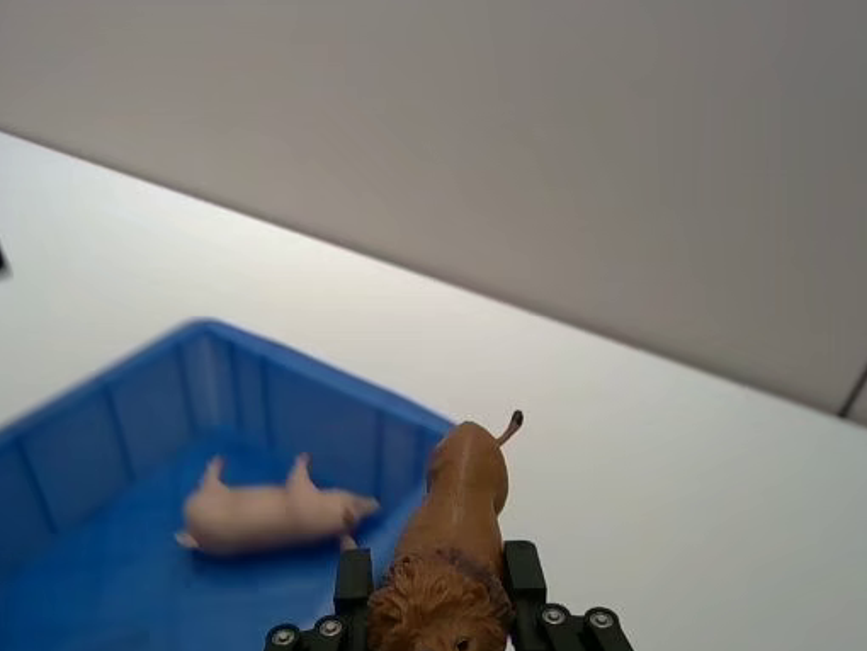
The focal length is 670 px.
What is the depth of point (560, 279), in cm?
52.5
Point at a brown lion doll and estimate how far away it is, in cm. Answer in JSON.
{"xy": [446, 551], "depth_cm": 15.4}
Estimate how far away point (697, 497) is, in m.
0.391
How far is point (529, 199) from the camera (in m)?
0.503
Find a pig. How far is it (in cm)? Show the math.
Pixel: (274, 515)
Edges: (183, 507), (377, 503)
Apparent span = sqrt((377 - 183)^2 + (507 - 503)^2) = 194 px
Physical span ≈ 9.5 cm
Distance from the camera = focal length * physical span / apparent span = 670 * 9.5 / 194 = 32.8 cm
